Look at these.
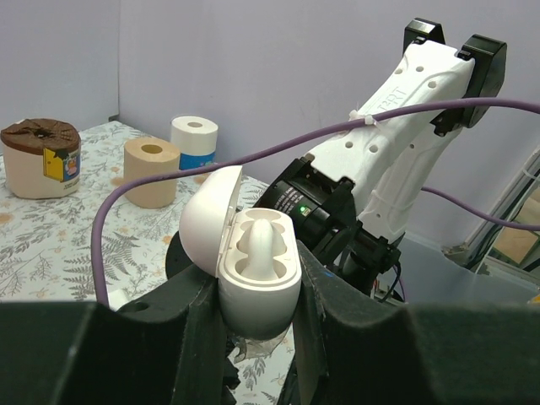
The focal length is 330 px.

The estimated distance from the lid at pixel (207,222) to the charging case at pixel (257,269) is 2 cm.
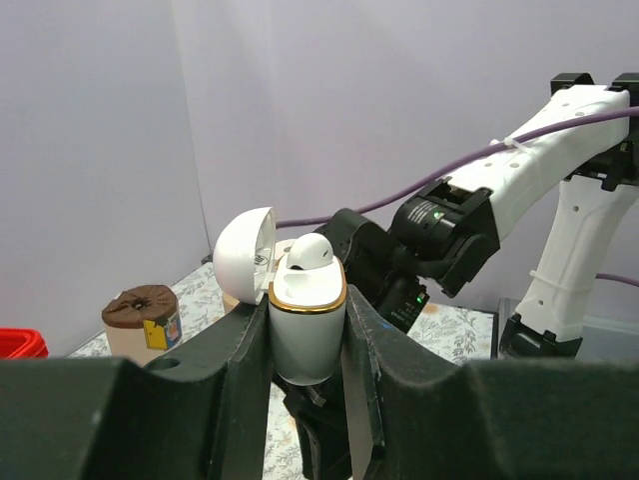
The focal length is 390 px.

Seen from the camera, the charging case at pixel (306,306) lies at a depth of 10 cm.
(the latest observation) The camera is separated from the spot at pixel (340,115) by 80 cm.
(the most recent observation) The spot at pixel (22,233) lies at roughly 65 cm from the camera.
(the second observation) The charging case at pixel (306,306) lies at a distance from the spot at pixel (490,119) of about 71 cm.
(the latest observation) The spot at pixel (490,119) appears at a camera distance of 69 cm.
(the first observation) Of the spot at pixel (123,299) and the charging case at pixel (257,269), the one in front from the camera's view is the charging case at pixel (257,269).
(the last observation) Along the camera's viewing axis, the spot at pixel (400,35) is 69 cm out.
